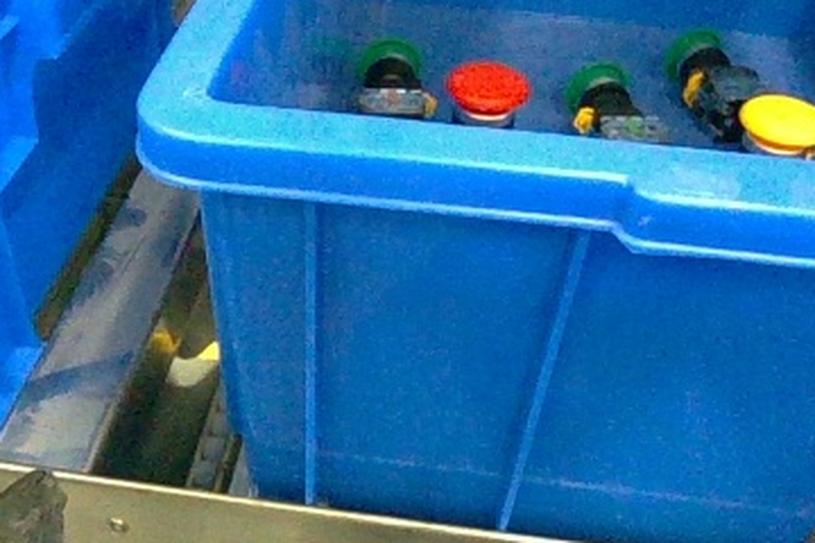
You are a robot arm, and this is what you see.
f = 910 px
**Question:** What left-right shift would put the TCP in line with the yellow button near (786,125)? (Unit: cm) Spell it out.
**Answer:** Twenty-one centimetres right.

**Question:** Are my fingertips within 30 centimetres of the red button near (483,87)?
**Answer:** No.

